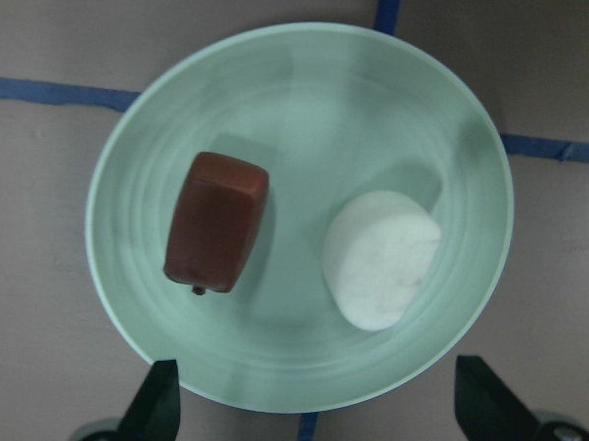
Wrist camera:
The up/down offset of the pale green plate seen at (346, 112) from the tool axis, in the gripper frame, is four inches up.
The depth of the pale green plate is eight inches.
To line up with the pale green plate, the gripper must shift right.
